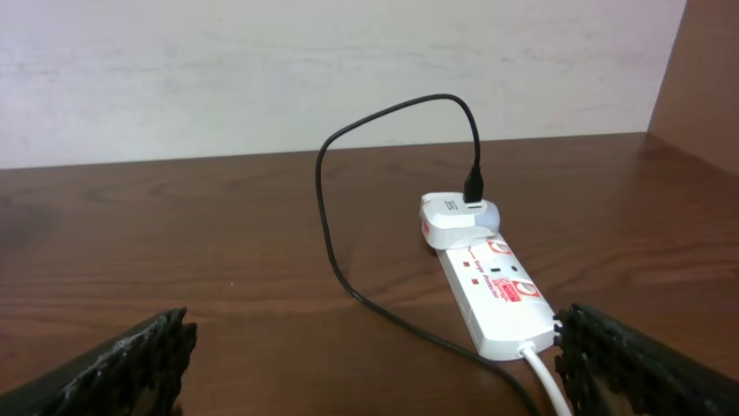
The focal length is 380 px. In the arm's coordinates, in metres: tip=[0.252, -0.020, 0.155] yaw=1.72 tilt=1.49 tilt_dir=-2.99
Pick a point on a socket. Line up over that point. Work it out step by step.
Socket: at (491, 283)
Where the gripper would land: below the image
Error right in the image ≈ 0.094 m
Error up in the image ≈ 0.167 m
Image right, in the arm's axes = (cos(yaw), sin(yaw)) = (cos(1.72), sin(1.72)) = (-0.149, 0.989)
Image up, in the arm's axes = (-sin(yaw), cos(yaw)) = (-0.989, -0.149)
Move = error right × image right + error up × image up = 0.094 × (-0.149, 0.989) + 0.167 × (-0.989, -0.149) = (-0.179, 0.068) m
Goal = tip + move = (0.252, -0.020) + (-0.179, 0.068) = (0.073, 0.048) m
Distance to move = √((-0.179)² + 0.068²) = 0.191 m
Already lined up (within 0.02 m)? 0.191 ≥ 0.02, so no
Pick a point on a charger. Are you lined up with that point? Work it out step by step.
Charger: at (460, 220)
Where the gripper would land: below the image
Error right in the image ≈ 0.078 m
Error up in the image ≈ 0.222 m
Image right, in the arm's axes = (cos(yaw), sin(yaw)) = (cos(1.72), sin(1.72)) = (-0.149, 0.989)
Image up, in the arm's axes = (-sin(yaw), cos(yaw)) = (-0.989, -0.149)
Move = error right × image right + error up × image up = 0.078 × (-0.149, 0.989) + 0.222 × (-0.989, -0.149) = (-0.231, 0.044) m
Goal = tip + move = (0.252, -0.020) + (-0.231, 0.044) = (0.021, 0.024) m
Distance to move = √((-0.231)² + 0.044²) = 0.235 m
Lined up (within 0.02 m)? 0.235 ≥ 0.02, so no
